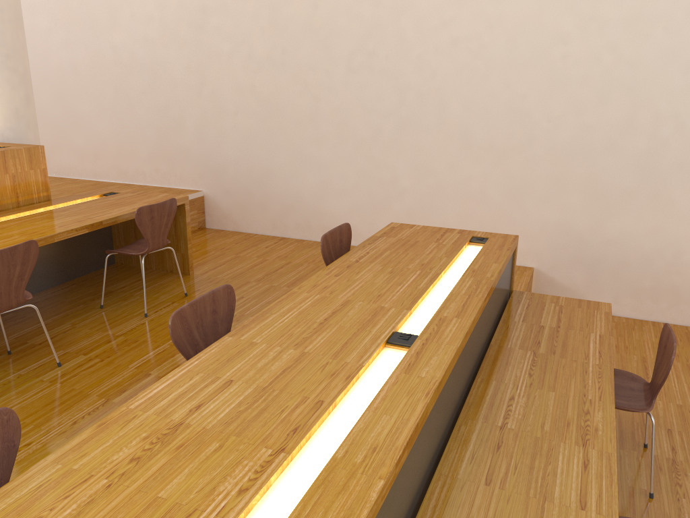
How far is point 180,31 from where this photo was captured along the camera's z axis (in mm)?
5484

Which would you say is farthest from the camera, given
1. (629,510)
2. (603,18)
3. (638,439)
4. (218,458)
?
(603,18)

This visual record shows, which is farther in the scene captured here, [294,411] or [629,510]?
[629,510]

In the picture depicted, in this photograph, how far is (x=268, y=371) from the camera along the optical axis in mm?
1804

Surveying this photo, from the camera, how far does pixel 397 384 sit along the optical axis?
174 centimetres

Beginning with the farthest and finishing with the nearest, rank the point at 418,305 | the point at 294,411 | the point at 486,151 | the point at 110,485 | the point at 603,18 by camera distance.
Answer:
the point at 486,151 > the point at 603,18 > the point at 418,305 > the point at 294,411 > the point at 110,485

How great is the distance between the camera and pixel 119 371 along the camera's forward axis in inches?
121

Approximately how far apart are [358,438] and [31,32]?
6340 millimetres

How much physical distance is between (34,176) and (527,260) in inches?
146

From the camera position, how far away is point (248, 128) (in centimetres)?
548

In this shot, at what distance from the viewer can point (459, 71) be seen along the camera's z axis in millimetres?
4636

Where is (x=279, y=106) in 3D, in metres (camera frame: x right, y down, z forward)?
(-0.58, -1.35, 5.30)

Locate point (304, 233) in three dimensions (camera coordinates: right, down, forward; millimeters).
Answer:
(-378, -241, 5548)

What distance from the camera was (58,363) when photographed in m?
3.10

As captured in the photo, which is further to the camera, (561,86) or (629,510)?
(561,86)

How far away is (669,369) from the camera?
8.14 ft

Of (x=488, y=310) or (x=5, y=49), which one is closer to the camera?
(x=488, y=310)

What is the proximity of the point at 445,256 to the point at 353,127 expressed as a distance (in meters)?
2.42

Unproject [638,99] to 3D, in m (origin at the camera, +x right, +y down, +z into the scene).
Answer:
(2.07, -1.12, 4.22)

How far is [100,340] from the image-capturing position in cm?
342

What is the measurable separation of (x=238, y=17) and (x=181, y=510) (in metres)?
4.82

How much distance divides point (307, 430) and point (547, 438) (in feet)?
3.13

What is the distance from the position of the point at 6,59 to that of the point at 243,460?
406 centimetres
